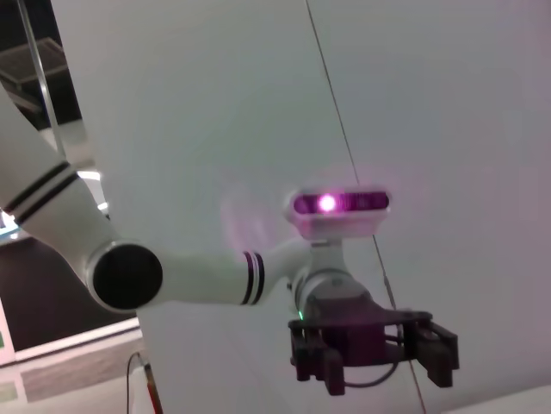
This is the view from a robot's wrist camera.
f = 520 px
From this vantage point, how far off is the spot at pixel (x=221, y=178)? Roughly 787 millimeters.
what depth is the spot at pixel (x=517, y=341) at The camera is 781 millimeters from the spot at pixel (x=517, y=341).
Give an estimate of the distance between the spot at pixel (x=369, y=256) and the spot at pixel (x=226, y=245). Estimated: 217 millimeters.
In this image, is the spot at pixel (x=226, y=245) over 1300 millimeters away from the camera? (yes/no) no
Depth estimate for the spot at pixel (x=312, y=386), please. About 774 millimeters.
